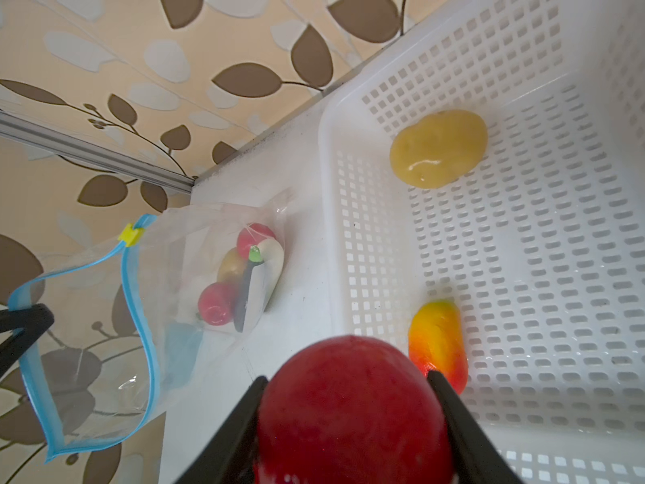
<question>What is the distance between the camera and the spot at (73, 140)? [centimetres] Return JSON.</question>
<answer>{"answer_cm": 64.7}</answer>
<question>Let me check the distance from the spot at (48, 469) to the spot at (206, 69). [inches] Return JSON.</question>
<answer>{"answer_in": 29.1}</answer>
